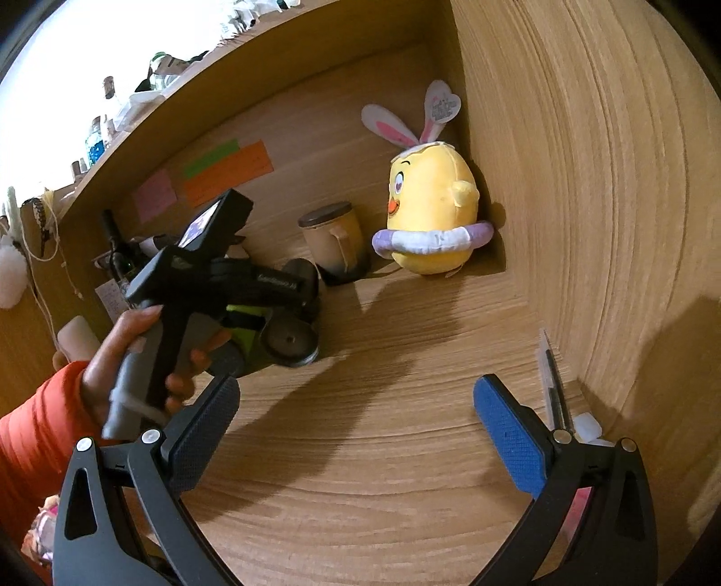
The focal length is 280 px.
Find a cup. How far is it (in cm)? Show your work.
Position in the image: (331, 231)
Opposite edges: (312, 255), (361, 233)
Span in the image = sqrt((361 - 312)^2 + (255 - 233)^2) = 54 px
Actual span: about 8.4 cm
Depth = focal length * actual span / span in the image = 280 * 8.4 / 54 = 43.6 cm
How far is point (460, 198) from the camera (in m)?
0.268
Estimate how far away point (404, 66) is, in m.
0.324
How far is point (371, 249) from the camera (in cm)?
50.5
